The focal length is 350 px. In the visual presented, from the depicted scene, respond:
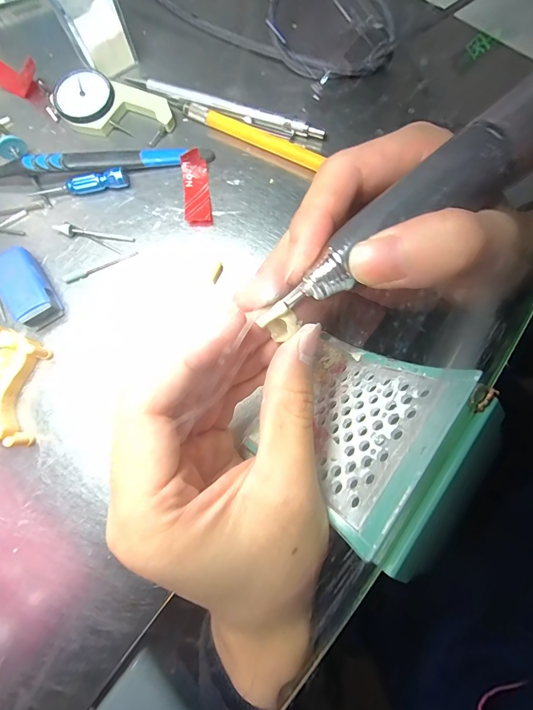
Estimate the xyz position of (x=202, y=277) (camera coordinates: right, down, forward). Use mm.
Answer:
(-39, -47, 208)

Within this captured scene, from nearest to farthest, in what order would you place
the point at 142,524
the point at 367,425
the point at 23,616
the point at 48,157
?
the point at 142,524 → the point at 367,425 → the point at 23,616 → the point at 48,157

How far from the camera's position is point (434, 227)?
0.103 meters

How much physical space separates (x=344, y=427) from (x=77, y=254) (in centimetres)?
18.6

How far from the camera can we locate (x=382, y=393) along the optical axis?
15.1 centimetres

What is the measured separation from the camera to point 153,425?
0.105 m

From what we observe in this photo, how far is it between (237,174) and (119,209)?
7.8 centimetres

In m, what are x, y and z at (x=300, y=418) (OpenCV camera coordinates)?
(0.012, 0.022, 0.122)

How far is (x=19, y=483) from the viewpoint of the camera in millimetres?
185

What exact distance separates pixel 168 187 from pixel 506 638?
0.356m

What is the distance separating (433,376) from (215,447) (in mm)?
94

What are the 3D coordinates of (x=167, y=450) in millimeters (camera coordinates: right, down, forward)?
(-30, 29, 106)

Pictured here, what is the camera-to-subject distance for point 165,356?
19.8cm

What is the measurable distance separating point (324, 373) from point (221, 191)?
13.1 centimetres

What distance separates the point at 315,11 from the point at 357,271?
310mm

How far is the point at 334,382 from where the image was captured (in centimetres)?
17.9

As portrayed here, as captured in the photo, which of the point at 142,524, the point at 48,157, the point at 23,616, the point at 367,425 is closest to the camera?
the point at 142,524

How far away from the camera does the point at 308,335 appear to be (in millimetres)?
127

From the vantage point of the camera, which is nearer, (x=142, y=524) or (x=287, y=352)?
(x=142, y=524)

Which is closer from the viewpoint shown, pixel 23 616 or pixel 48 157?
pixel 23 616

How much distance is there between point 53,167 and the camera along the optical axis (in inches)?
8.34

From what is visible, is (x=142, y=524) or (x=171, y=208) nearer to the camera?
(x=142, y=524)

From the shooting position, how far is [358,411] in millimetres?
155
